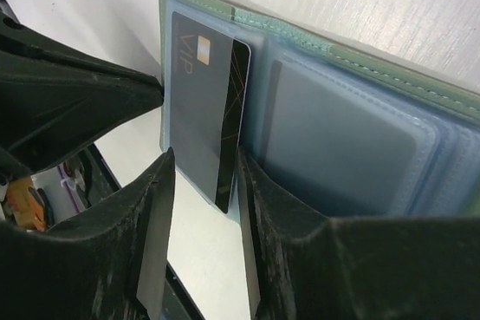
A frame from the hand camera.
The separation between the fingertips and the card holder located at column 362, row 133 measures 7.0 centimeters.
